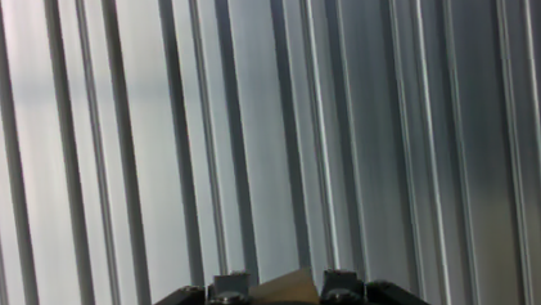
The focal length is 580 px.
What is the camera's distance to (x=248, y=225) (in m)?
0.427

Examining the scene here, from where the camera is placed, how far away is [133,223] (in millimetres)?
428

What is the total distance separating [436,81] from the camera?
416mm

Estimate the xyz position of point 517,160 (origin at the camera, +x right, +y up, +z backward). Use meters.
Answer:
(0.181, -0.006, -0.421)

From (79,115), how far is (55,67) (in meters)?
0.037

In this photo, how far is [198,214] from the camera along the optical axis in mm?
427

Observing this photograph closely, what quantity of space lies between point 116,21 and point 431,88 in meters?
0.232

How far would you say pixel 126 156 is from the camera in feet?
1.391

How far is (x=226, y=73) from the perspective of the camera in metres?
0.418

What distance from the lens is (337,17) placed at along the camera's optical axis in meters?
0.414

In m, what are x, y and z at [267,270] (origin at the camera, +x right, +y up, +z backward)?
(-0.002, -0.086, -0.429)

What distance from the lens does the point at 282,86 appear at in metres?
0.418

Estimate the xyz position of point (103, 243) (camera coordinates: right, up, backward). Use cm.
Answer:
(-12.0, -6.5, -42.9)

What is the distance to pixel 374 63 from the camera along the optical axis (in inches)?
16.38

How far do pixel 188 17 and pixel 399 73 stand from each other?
0.158 m

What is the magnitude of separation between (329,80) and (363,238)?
0.388 feet

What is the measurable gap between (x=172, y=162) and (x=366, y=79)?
0.153 m

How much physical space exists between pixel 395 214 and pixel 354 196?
3.3cm
